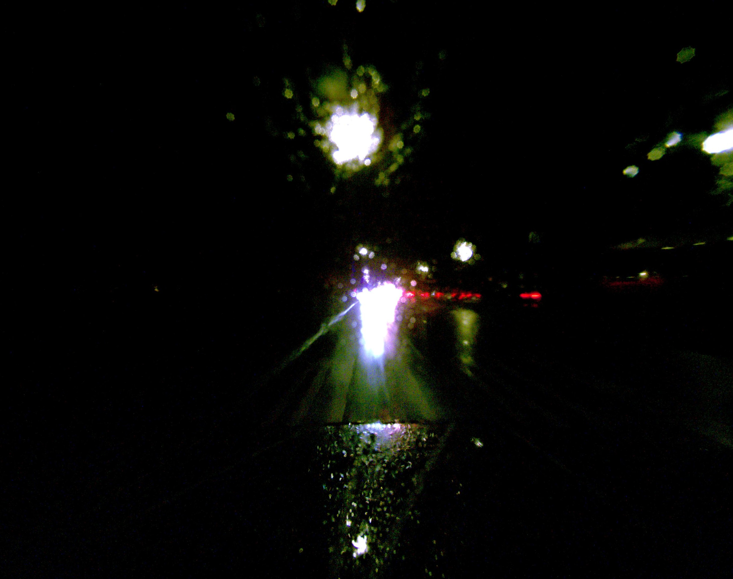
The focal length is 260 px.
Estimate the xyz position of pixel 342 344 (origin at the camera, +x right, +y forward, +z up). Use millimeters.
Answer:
(-803, 8175, -1640)

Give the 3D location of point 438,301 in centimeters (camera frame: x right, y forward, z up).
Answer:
(860, 3154, -107)

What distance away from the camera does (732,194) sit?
21.1 metres

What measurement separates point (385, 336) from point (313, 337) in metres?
2.62

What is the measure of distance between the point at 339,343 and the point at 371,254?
22.5 metres

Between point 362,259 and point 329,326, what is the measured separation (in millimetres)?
37929

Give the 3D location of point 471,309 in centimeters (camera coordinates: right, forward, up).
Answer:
(751, 1860, -122)

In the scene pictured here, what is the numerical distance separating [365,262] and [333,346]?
4202 centimetres

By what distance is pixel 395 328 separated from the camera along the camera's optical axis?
11302 mm

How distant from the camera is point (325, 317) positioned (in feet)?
48.8

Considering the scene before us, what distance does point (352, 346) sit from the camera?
7.65 m

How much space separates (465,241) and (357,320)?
242ft

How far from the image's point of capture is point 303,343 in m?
7.88

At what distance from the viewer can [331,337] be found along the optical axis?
31.3 feet

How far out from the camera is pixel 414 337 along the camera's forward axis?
30.0 feet

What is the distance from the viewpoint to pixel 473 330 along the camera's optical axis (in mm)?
10374

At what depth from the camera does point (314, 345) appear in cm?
837

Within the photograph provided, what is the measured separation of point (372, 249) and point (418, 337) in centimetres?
2045
